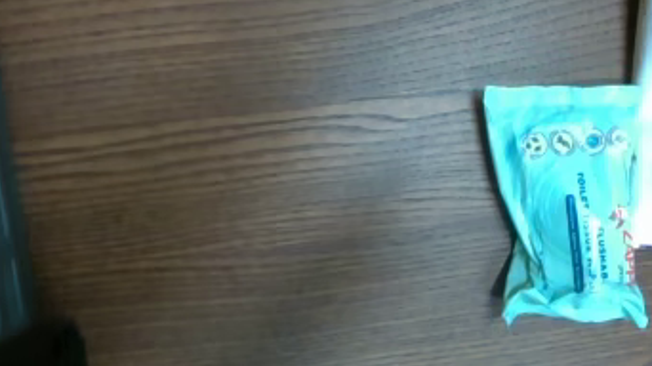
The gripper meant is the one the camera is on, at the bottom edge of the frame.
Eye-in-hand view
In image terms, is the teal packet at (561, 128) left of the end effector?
No.
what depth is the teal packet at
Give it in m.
Somewhere near 0.324 m.
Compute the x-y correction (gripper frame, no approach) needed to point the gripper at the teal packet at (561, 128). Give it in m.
It's 0.083 m right and 0.069 m down in the gripper's frame.
